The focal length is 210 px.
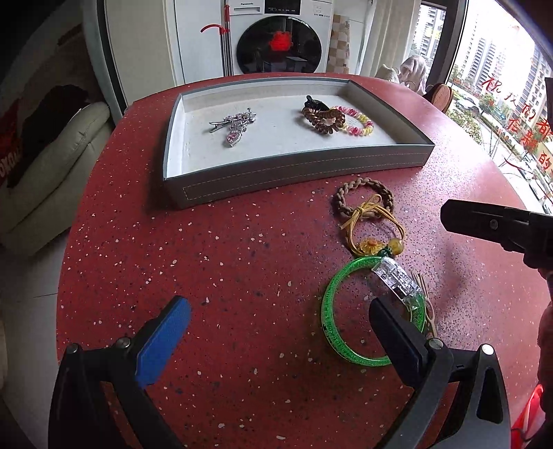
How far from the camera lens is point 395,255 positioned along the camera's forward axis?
0.147 metres

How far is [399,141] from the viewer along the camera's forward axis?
0.781 feet

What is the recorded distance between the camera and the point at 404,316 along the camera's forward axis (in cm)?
12.7

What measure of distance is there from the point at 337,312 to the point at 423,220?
130 mm

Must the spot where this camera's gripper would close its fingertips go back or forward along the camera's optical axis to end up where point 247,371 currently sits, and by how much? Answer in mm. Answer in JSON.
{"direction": "back", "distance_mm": 21}

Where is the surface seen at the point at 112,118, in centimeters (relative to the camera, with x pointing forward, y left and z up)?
(70.7, 84.2, 59.5)

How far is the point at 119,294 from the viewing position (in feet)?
0.425

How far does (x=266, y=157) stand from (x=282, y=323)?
0.116 m

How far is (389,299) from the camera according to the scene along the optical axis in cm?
13.4

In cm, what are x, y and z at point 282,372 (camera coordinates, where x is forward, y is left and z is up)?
(10.9, -0.3, -8.2)

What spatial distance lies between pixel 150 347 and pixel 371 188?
20.9 cm

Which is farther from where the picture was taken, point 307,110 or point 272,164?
point 307,110

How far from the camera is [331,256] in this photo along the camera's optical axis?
0.496ft

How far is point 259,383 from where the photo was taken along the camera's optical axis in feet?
0.345

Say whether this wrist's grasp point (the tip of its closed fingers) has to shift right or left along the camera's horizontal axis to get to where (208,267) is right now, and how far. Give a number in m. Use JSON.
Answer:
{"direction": "left", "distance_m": 0.050}

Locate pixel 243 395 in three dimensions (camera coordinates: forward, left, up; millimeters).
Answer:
(101, 21, -95)

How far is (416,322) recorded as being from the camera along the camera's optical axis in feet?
0.374

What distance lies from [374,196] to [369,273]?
0.062m

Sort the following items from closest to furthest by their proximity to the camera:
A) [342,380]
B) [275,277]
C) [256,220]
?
[342,380], [275,277], [256,220]

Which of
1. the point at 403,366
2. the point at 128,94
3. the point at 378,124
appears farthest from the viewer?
the point at 128,94

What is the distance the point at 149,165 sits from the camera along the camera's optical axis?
206 mm

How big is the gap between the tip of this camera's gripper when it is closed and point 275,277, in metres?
0.014

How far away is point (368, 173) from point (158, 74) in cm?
97.0

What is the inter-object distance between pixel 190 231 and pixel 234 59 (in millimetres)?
1199

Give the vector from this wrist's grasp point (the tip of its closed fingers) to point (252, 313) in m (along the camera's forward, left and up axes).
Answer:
(-0.002, 0.016, -0.014)

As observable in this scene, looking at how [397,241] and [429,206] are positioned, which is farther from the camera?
[429,206]

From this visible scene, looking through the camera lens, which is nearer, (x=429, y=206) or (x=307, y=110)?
(x=429, y=206)
